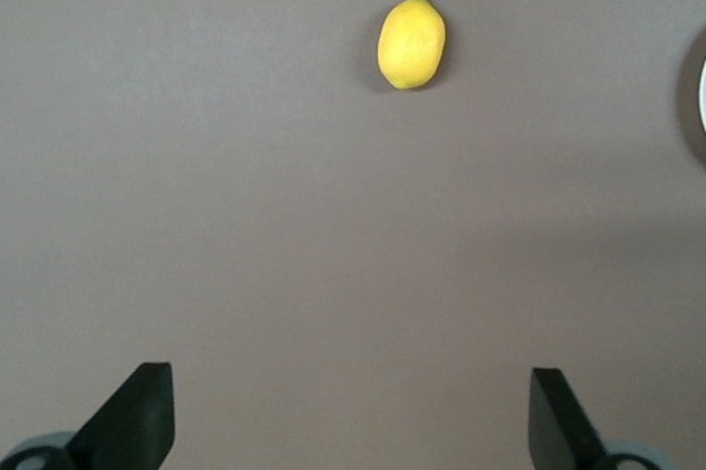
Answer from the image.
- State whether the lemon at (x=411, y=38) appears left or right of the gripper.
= right
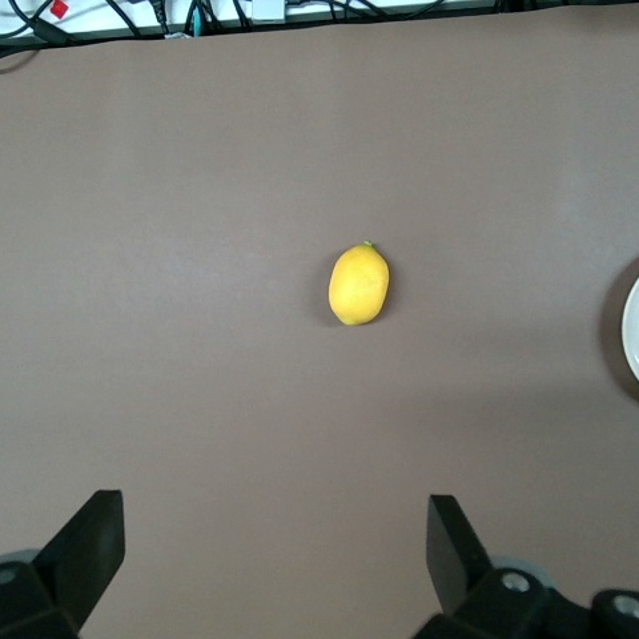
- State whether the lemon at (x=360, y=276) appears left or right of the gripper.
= right
